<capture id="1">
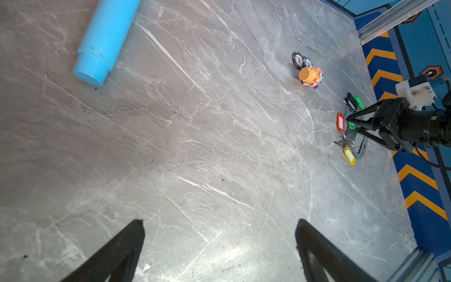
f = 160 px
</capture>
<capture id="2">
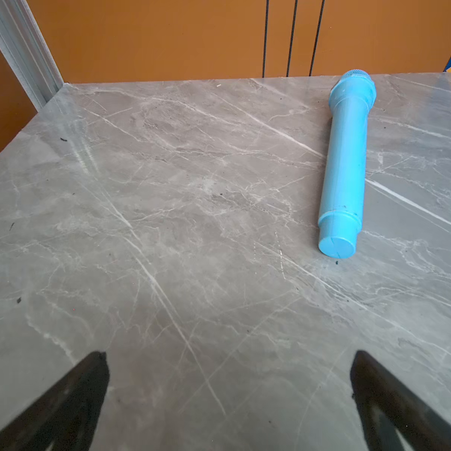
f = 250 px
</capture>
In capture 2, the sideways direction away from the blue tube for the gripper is left.
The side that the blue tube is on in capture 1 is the left.
